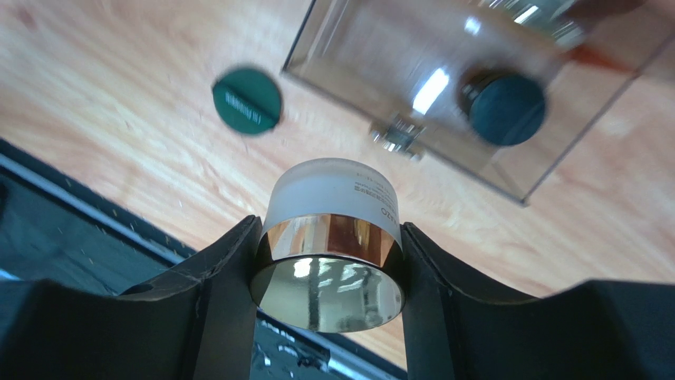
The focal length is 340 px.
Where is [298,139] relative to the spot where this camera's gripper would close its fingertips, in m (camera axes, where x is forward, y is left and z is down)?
(0.120, 0.027, -0.056)

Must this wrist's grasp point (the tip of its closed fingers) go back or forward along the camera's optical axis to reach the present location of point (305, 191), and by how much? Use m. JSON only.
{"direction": "back", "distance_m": 0.021}

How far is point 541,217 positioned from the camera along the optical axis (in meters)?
0.273

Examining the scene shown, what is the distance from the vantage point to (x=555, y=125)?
0.242m

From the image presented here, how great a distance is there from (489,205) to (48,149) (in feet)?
1.263

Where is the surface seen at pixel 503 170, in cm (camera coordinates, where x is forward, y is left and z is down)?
(26.1, -13.1, -1.4)

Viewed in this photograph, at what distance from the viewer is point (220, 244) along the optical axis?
110 millimetres

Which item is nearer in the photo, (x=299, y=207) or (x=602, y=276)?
(x=299, y=207)

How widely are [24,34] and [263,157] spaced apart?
0.203 metres

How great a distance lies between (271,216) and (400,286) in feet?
0.175

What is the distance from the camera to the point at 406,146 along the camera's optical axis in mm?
219

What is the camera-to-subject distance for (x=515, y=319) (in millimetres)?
47

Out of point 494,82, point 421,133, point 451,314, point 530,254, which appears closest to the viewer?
point 451,314

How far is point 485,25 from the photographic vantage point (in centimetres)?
22.1

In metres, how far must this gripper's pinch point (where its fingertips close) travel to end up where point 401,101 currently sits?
0.137

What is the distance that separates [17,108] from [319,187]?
12.39 inches

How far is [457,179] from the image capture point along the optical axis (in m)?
0.268

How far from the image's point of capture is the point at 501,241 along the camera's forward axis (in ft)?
0.940

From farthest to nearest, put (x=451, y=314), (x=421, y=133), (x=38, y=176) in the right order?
(x=38, y=176) → (x=421, y=133) → (x=451, y=314)

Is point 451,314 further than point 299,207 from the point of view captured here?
No

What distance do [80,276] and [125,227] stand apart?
88 millimetres

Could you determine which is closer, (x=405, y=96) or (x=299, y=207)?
(x=299, y=207)

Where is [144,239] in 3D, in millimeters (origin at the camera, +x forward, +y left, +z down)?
(332, 186, 49)

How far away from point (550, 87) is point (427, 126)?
0.280ft

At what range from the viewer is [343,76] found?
0.245 m

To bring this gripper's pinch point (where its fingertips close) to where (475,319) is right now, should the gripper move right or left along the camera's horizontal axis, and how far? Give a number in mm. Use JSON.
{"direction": "right", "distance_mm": 26}

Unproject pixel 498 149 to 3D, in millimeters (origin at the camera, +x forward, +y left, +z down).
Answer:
(254, -124, -30)
